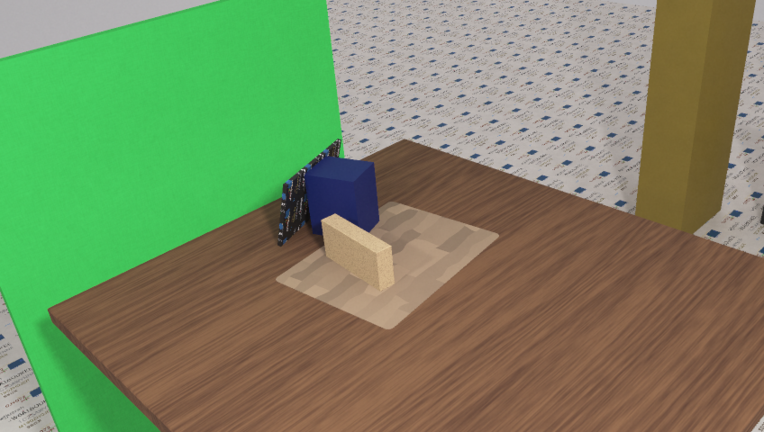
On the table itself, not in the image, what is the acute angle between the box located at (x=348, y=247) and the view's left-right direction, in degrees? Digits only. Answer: 51
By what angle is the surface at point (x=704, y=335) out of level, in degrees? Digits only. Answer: 0
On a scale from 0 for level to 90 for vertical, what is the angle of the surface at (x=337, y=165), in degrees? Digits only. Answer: 0
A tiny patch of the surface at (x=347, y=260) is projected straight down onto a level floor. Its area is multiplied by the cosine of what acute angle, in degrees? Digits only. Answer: 90
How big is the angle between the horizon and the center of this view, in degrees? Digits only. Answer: 29
